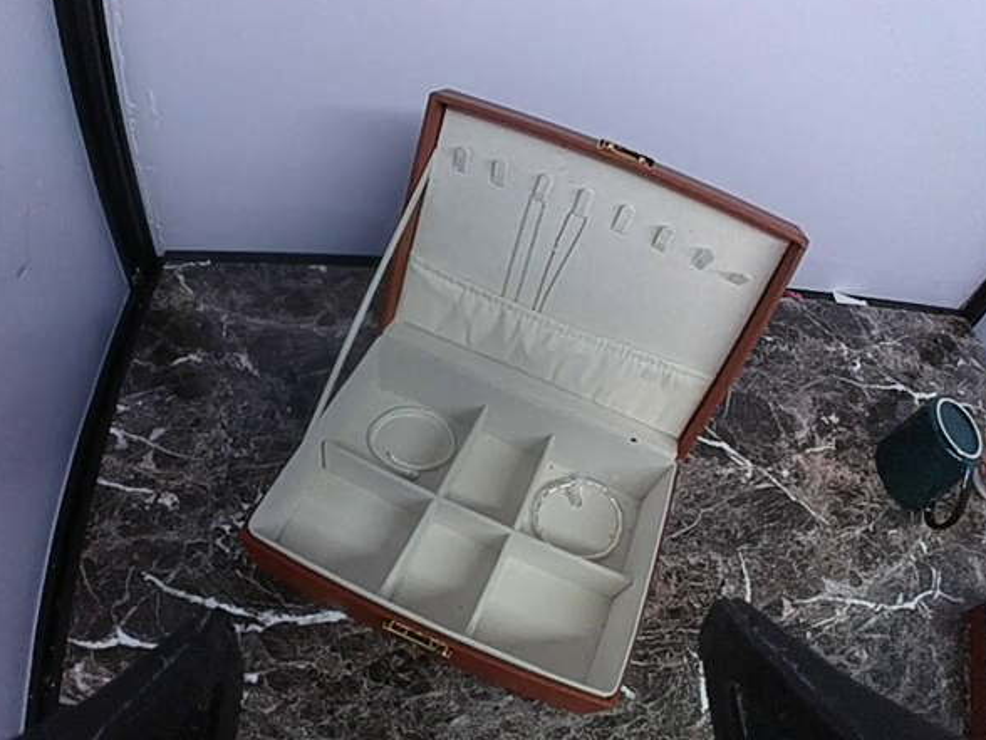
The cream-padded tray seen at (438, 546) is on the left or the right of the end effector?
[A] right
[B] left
[B]
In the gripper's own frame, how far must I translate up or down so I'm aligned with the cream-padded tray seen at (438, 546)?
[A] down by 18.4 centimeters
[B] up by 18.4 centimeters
[A]
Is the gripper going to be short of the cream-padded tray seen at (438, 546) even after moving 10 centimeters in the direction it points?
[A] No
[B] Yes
[B]
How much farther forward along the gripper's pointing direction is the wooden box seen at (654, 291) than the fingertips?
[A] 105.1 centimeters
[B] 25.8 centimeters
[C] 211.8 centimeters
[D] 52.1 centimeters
[B]
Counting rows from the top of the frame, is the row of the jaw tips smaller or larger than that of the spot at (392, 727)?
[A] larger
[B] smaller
[B]
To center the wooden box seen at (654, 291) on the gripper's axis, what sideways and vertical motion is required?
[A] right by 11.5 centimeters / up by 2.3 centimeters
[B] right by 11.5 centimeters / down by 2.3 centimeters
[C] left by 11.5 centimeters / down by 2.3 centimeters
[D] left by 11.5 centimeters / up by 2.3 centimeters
[B]
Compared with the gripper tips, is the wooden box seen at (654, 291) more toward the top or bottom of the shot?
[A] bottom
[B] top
[B]
